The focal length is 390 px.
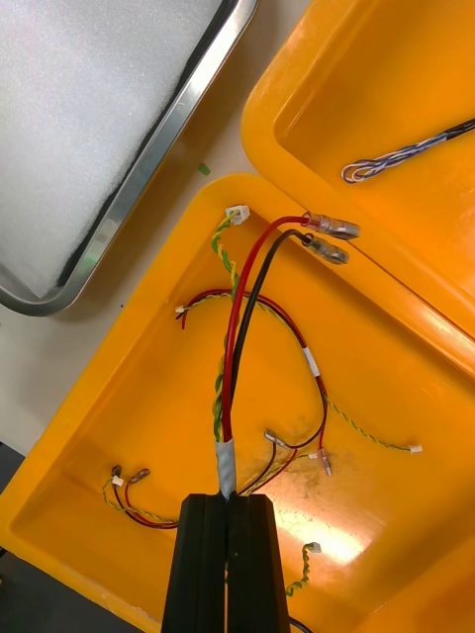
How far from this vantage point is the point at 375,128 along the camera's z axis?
0.749ft

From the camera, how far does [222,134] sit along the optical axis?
240 mm

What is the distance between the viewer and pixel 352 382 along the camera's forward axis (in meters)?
0.28

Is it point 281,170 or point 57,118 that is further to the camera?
point 57,118

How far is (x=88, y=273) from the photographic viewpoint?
24.4cm

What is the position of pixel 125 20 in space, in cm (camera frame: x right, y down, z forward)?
(-5.9, -16.9, 22.1)

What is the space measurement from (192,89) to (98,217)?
98 mm

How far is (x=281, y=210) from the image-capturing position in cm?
18.6

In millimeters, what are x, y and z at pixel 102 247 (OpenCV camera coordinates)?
(-77, -42, 237)

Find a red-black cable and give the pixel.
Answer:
[231, 370]

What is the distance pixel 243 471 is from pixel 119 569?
120mm

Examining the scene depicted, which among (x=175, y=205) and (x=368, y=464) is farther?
(x=368, y=464)

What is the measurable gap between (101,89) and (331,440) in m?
0.28

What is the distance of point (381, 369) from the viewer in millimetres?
274

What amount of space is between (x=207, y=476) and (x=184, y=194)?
219mm

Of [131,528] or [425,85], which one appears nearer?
[425,85]

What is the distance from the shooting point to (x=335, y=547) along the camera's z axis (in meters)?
0.33

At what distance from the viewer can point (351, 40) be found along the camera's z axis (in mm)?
216
